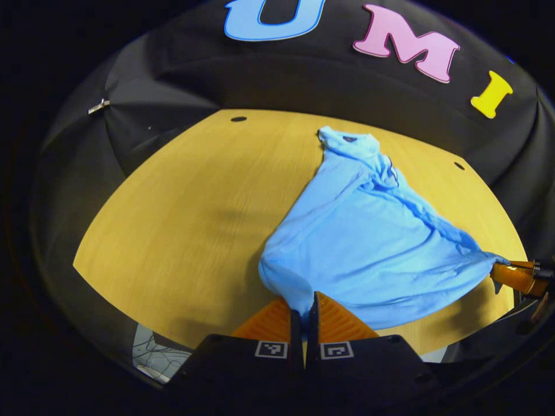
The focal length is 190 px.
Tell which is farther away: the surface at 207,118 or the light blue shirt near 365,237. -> surface at 207,118
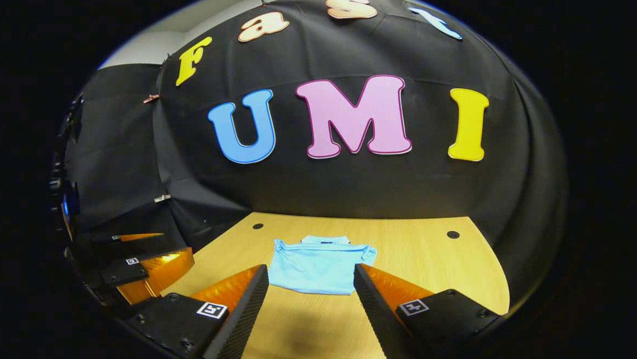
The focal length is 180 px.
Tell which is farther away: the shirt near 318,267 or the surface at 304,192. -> surface at 304,192
